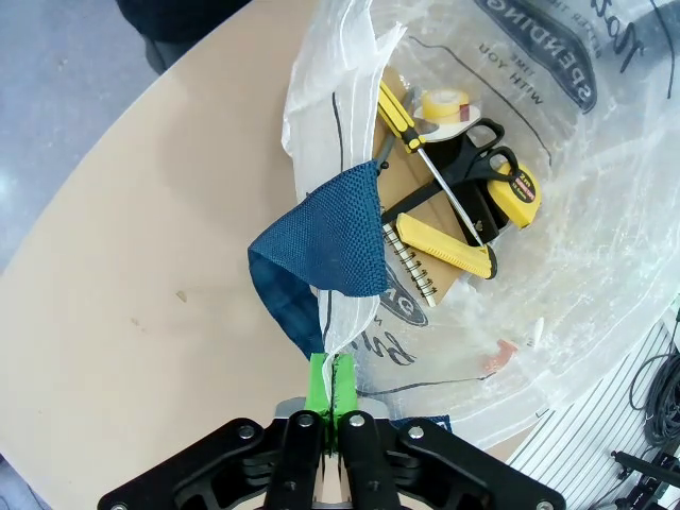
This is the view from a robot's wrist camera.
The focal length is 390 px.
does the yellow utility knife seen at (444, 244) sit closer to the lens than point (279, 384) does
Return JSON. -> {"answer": true}
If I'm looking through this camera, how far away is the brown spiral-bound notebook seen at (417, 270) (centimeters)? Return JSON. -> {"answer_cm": 29.5}
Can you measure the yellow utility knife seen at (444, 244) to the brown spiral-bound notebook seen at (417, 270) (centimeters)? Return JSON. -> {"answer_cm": 3.2}
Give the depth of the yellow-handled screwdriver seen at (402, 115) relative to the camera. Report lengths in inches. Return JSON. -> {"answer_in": 11.6}
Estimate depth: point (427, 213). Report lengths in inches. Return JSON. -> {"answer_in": 12.2}
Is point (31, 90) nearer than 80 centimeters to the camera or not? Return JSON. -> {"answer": false}
